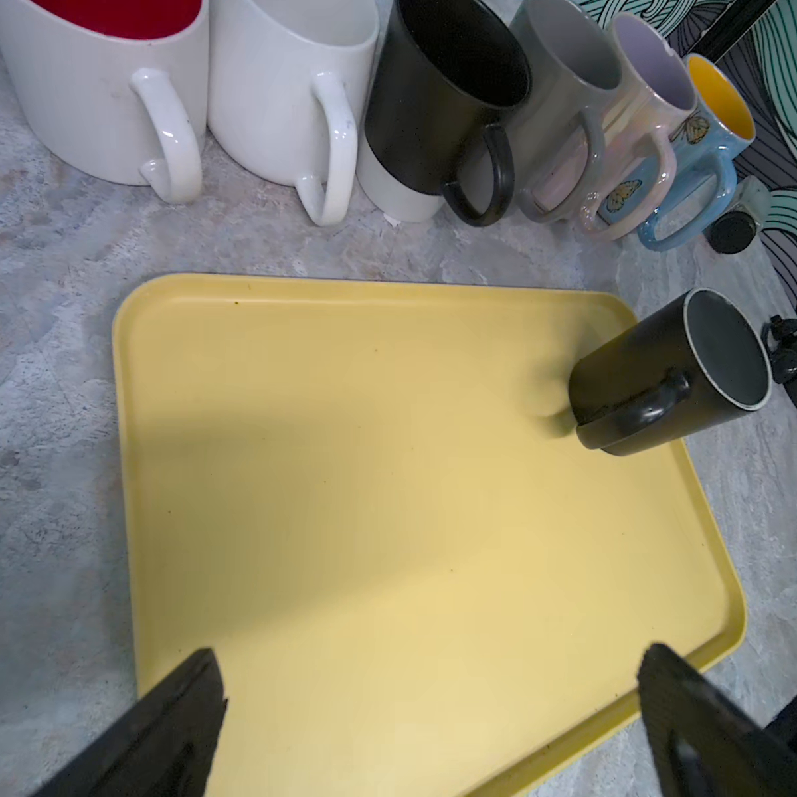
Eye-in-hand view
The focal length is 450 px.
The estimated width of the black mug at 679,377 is 73 mm.
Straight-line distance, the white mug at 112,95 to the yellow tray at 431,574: 257 mm.
